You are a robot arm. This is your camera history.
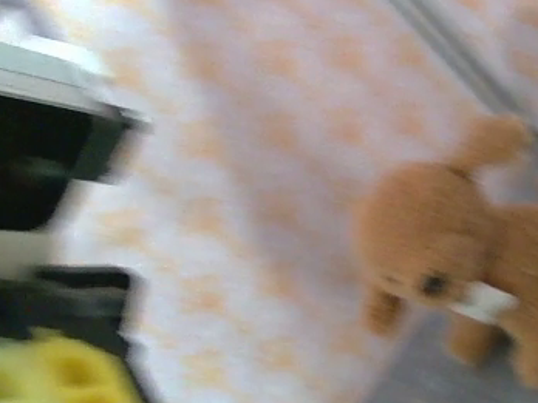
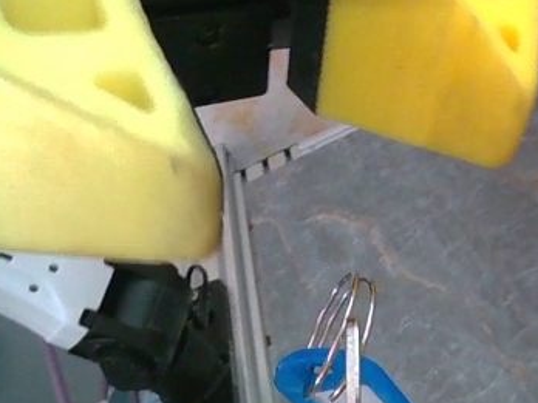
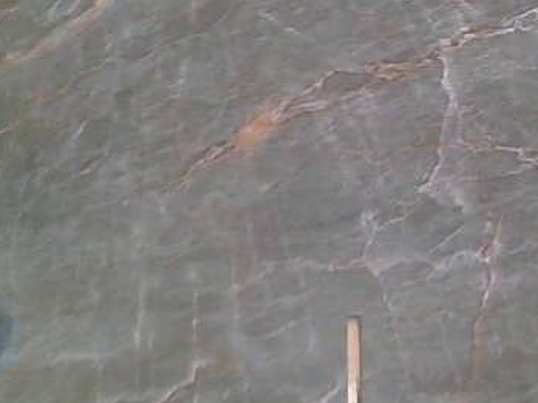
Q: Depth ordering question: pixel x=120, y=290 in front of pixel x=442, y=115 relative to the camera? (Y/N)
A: N
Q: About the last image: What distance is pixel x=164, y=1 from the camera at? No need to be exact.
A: Approximately 0.24 m
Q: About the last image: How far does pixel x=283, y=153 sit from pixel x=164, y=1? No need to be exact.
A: Approximately 0.09 m
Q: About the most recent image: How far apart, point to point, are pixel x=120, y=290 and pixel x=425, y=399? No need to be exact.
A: Approximately 0.11 m
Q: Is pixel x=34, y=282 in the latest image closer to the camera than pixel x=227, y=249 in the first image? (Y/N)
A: Y
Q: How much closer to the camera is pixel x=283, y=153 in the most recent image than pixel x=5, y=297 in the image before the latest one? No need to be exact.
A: 0.24 m
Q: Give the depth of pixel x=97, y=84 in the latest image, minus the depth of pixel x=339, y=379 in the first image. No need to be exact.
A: -0.55 m
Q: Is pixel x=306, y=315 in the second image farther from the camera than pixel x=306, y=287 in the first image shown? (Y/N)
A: N
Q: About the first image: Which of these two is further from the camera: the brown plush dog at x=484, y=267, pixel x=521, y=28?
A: Pixel x=521, y=28
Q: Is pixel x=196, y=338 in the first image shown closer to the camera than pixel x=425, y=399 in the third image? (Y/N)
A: N
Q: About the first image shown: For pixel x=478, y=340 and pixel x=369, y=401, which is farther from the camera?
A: Pixel x=369, y=401
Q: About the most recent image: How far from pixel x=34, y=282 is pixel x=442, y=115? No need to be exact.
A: Approximately 0.15 m
